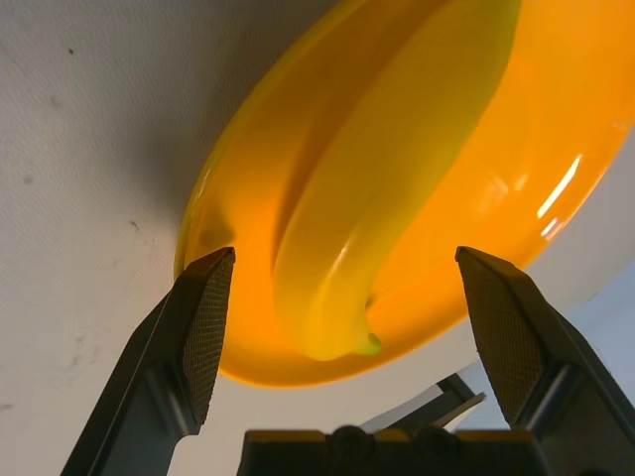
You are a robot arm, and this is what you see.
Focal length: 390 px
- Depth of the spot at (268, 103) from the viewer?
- 11.0 centimeters
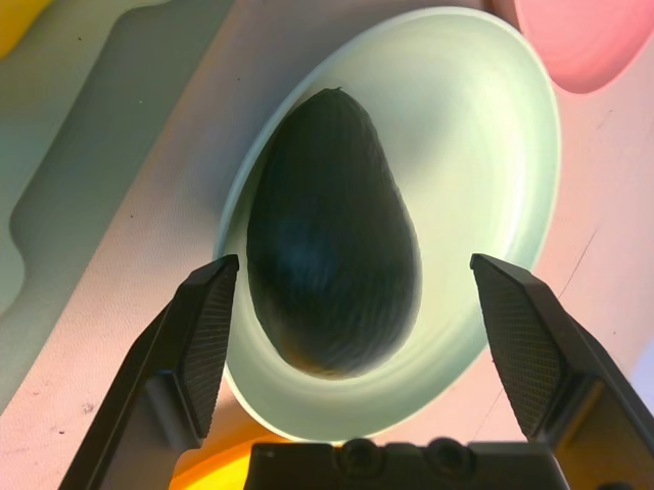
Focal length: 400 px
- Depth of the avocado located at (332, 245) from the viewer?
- 12.4 centimeters
